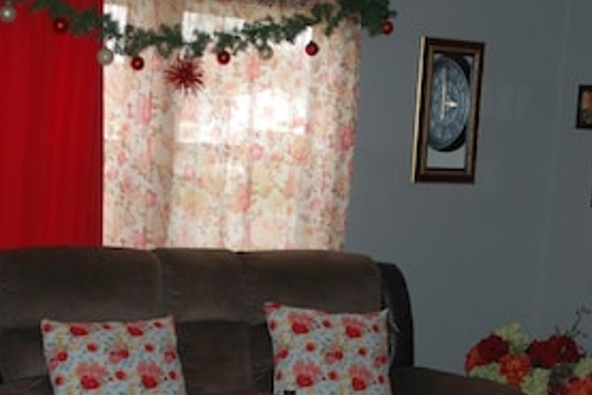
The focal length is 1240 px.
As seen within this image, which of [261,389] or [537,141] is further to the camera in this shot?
[537,141]

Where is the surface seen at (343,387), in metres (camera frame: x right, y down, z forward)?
(0.18, 0.72, 4.65)

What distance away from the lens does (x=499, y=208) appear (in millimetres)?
6014

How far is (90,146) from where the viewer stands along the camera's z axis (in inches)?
190

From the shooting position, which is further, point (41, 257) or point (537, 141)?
point (537, 141)

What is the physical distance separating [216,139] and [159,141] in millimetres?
282

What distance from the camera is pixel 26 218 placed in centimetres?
475

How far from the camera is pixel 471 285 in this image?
19.6 ft

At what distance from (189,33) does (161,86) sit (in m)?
0.25

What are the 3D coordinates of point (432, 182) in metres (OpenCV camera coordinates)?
(0.63, -0.07, 5.80)

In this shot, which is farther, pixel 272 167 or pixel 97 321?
pixel 272 167

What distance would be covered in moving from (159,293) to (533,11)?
2.53 m

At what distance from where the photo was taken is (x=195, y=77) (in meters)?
5.06

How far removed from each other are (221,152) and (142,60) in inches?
21.4

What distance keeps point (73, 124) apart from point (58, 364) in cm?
108

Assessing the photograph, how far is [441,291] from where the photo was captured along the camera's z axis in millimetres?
5893

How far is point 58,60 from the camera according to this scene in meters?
4.78

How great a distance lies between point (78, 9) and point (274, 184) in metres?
1.16

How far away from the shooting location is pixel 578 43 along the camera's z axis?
6080 mm

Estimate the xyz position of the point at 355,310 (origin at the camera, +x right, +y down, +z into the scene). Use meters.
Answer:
(0.24, 0.45, 4.93)

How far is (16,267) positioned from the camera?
429 cm
